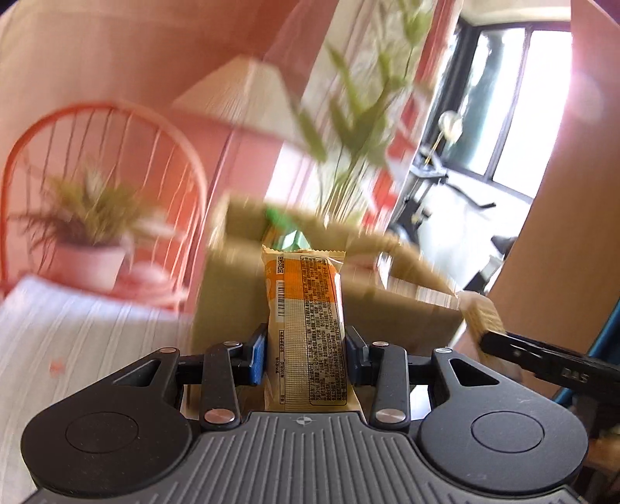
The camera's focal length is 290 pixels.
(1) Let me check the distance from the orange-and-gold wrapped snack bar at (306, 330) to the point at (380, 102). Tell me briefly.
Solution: approx 60.6 cm
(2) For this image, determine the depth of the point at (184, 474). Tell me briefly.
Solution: The point at (184, 474) sits about 4.0 cm away.
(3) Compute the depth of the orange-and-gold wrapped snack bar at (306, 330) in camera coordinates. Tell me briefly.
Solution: Maybe 13.2 cm.
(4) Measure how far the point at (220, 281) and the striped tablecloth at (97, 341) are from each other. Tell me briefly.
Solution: The distance is about 26.0 cm.
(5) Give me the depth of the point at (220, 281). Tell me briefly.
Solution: The camera is 21.9 cm from the point at (220, 281).
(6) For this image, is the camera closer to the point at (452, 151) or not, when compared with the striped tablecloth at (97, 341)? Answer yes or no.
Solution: No
